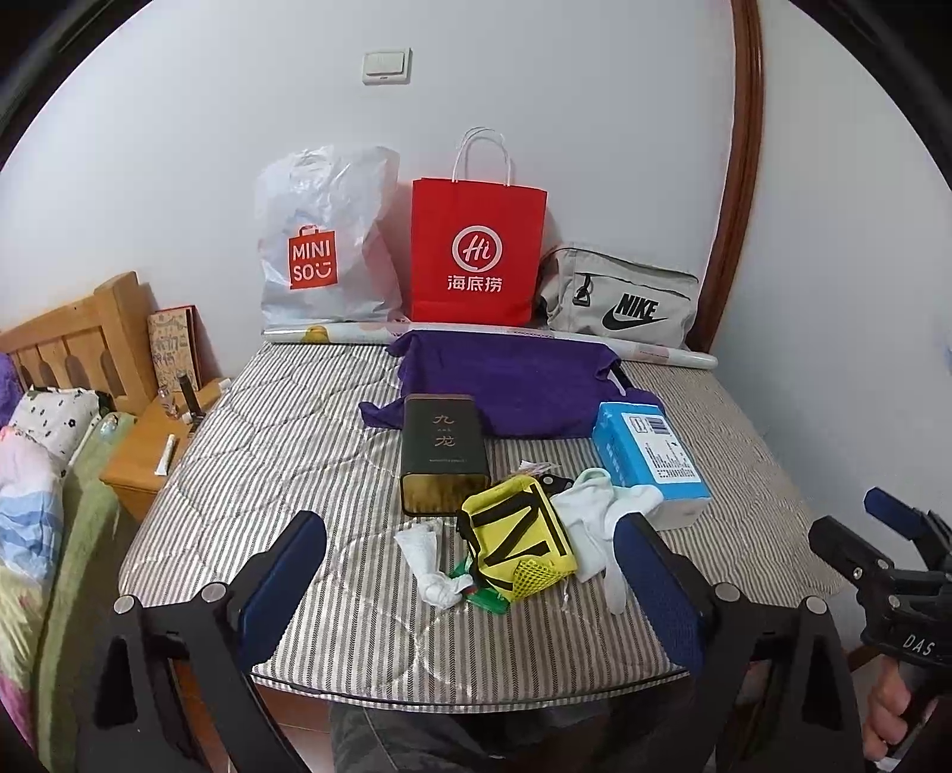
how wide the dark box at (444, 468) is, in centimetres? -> Approx. 7.7 centimetres
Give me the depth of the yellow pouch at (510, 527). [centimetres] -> Approx. 29.1 centimetres
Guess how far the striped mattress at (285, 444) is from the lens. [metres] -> Approx. 0.401 metres
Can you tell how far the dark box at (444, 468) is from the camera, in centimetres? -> Approx. 31.5 centimetres
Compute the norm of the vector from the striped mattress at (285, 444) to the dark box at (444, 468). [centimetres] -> Approx. 21.8 centimetres
